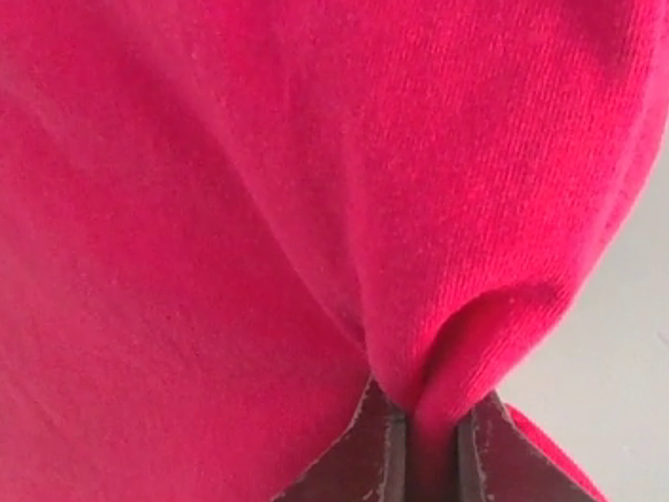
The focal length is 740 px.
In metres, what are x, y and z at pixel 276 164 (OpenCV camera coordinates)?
(-0.010, -0.016, 0.140)

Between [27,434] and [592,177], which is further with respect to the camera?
[27,434]

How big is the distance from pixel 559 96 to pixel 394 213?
3.3cm

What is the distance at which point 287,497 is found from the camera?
8.3 cm

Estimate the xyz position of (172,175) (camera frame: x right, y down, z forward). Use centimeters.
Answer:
(-3.6, -1.7, 17.7)

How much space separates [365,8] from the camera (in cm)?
12.3

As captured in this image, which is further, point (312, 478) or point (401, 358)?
point (401, 358)

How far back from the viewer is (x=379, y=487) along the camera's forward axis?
3.33 inches

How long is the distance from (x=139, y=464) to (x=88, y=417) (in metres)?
0.020

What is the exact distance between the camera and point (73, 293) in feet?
0.656

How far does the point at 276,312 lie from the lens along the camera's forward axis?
171 mm

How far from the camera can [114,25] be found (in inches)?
6.80

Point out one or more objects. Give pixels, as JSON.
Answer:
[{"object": "bunched red shirt", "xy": [208, 111]}]

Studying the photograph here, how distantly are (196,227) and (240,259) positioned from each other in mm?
13

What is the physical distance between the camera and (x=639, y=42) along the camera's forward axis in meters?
0.114

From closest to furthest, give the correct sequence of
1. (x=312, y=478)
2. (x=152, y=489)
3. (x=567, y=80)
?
(x=312, y=478), (x=567, y=80), (x=152, y=489)

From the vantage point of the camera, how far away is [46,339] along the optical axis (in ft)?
0.698

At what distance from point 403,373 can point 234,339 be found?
0.063 meters
